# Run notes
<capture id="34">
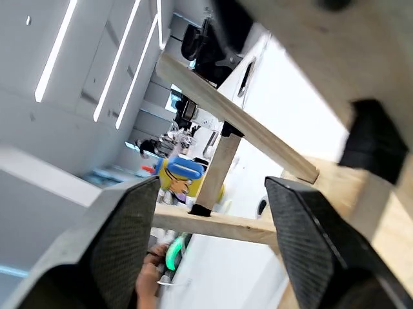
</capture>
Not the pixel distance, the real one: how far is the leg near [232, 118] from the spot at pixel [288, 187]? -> roughly 0.104 metres
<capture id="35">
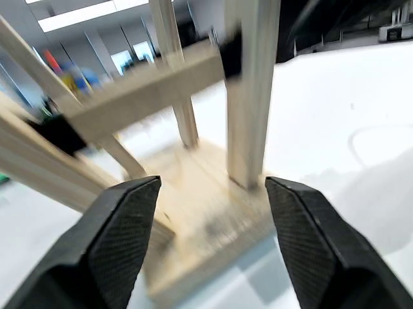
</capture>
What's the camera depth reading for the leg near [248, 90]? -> The leg near [248, 90] sits about 0.133 metres away.
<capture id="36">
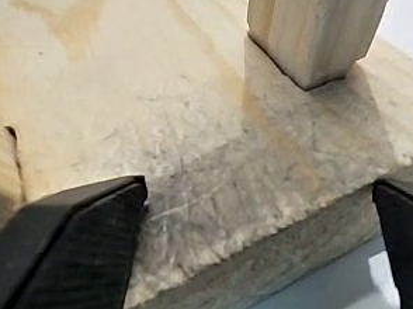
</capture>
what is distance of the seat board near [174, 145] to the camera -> Depth: 0.114 metres.
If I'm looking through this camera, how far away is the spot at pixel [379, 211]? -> It's 0.086 metres away.
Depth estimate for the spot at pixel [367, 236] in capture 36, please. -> Around 0.111 metres.
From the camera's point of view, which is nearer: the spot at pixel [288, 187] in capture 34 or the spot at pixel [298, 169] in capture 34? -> The spot at pixel [288, 187] in capture 34 is the nearer one.
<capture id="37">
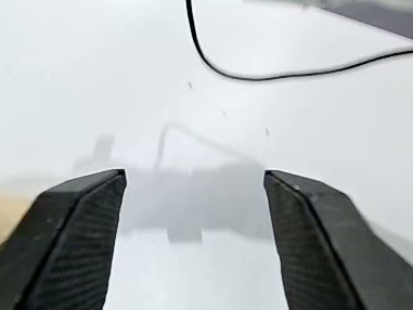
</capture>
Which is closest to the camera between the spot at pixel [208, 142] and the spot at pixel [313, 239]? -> Pretty sure it's the spot at pixel [313, 239].
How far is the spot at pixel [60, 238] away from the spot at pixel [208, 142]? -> My estimate is 0.222 metres.
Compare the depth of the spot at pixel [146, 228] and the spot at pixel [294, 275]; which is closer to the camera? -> The spot at pixel [294, 275] is nearer the lens.
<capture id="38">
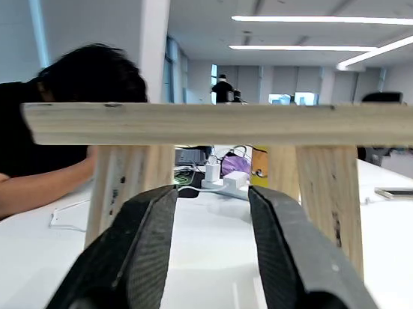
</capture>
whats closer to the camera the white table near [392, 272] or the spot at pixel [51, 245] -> the white table near [392, 272]
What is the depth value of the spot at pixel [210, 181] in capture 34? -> The depth is 0.189 metres.
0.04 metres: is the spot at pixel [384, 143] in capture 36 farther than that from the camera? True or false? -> True.
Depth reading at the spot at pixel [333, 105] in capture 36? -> About 0.113 metres from the camera.
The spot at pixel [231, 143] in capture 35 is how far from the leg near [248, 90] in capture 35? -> The distance is about 0.056 metres.
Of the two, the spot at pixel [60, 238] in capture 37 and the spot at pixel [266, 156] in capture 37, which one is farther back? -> The spot at pixel [266, 156] in capture 37 is deeper.
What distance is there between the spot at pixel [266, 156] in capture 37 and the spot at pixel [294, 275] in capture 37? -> Roughly 0.206 metres in a straight line.
